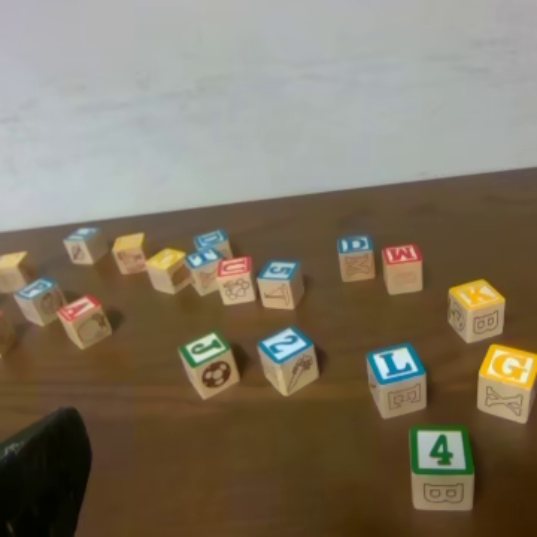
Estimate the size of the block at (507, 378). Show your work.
Actual size: about 4.1 cm
Edge pixels: (498, 416), (515, 349)
Size in pixels = sqrt((515 - 498)^2 + (416 - 349)^2) = 69 px
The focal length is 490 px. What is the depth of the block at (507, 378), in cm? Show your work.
Distance from the camera = focal length * actual size / size in pixels = 490 * 4.1 / 69 = 29.1 cm
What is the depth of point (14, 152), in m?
0.599
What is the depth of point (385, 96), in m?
0.567
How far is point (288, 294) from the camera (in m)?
0.409
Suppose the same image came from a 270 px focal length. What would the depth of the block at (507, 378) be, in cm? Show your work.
Distance from the camera = focal length * actual size / size in pixels = 270 * 4.1 / 69 = 16.0 cm
